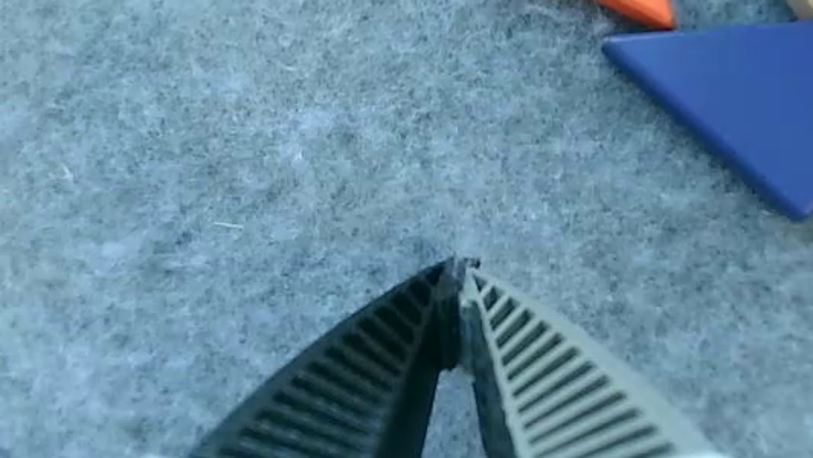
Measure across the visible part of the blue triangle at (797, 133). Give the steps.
True size ≈ 3.4 cm
Opposite edges: (789, 24), (804, 217)
Apparent size = √((804 - 789)² + (217 - 24)²) = 194 px
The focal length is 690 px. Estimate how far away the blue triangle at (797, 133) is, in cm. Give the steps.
Distance = focal length · true size / apparent size = 690 · 3.4 / 194 = 12.1 cm
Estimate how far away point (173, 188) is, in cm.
14.9
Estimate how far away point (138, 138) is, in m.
0.151
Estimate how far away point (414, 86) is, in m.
0.141
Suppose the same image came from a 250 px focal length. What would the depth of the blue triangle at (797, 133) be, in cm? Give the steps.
Distance = focal length · true size / apparent size = 250 · 3.4 / 194 = 4.4 cm
